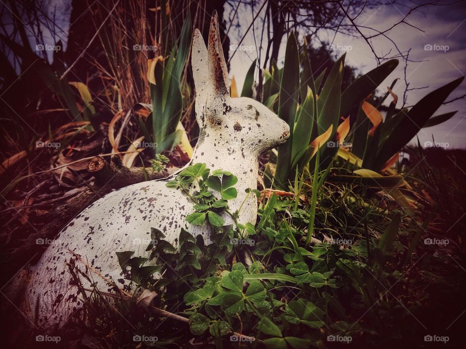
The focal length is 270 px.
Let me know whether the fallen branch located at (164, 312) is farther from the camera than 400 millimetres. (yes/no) No.
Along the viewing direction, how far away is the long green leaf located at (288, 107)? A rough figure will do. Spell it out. Three hundred thirty-one millimetres.
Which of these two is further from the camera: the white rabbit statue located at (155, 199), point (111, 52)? Point (111, 52).
